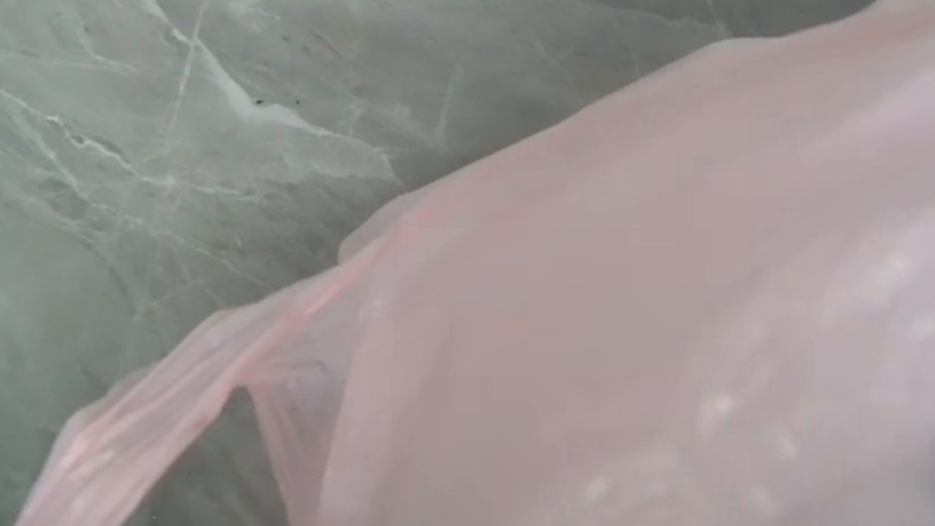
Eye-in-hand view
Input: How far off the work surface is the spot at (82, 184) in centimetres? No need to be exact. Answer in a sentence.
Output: Relative to the work surface, the height of the spot at (82, 184) is 0 cm.
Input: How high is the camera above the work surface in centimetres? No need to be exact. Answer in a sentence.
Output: The lens's height over the work surface is 18 cm.
